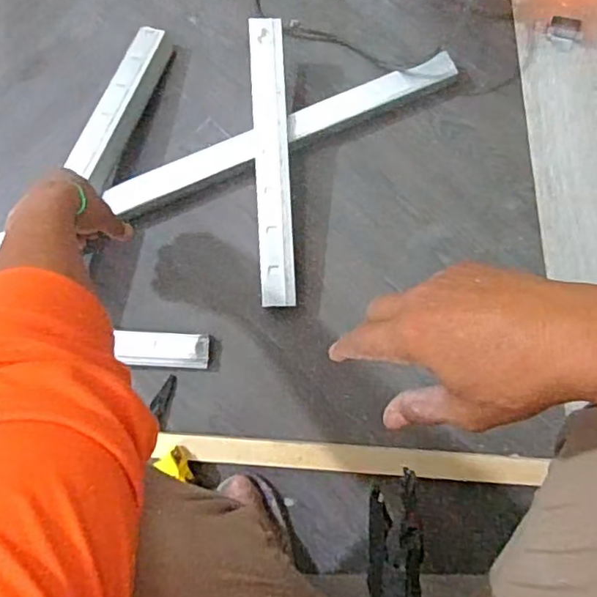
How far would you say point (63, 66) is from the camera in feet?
2.634

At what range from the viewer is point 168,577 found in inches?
13.08

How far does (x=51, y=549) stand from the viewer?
26.5 cm

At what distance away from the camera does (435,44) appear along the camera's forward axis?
2.472 feet

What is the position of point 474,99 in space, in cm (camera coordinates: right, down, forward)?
(23.8, -27.0, 73.8)

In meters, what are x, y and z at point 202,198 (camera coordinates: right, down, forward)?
(-0.124, -0.138, 0.757)

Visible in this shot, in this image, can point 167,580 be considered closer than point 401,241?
Yes

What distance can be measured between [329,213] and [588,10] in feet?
1.500

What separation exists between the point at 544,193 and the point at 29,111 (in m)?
0.713

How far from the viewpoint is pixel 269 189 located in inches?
26.72

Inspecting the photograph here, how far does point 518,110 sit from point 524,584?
558 mm

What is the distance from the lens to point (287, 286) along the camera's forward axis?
2.273ft

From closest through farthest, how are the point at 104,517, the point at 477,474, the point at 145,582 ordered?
the point at 104,517 < the point at 145,582 < the point at 477,474

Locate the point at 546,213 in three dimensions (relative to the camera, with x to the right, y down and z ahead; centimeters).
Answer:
(31.7, -11.3, 72.1)

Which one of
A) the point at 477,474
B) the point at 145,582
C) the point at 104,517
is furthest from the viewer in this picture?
the point at 477,474

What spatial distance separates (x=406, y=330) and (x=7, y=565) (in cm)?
20.6

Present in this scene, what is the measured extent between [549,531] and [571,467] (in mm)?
45

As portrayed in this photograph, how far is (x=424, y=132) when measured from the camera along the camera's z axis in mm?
735

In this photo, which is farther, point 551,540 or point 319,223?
point 319,223

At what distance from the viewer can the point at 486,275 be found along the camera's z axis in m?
0.332

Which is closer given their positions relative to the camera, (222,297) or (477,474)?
(477,474)

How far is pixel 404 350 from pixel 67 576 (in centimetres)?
18.6

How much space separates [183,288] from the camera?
0.753 metres
